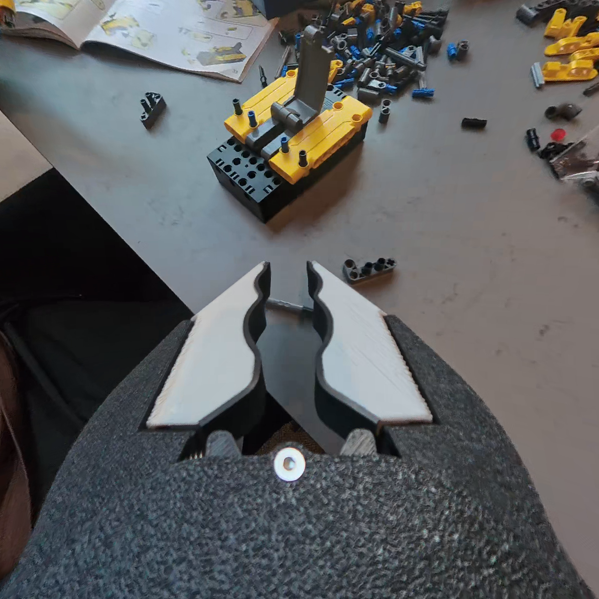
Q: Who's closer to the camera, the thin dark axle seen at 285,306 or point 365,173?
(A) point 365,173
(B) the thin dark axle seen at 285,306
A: (B) the thin dark axle seen at 285,306
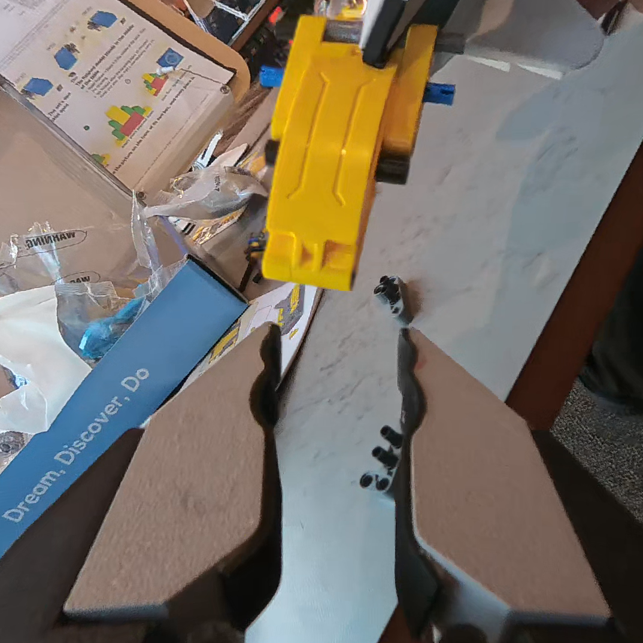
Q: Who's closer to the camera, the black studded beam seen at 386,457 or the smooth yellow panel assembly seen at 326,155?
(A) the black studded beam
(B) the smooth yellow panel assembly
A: (B) the smooth yellow panel assembly
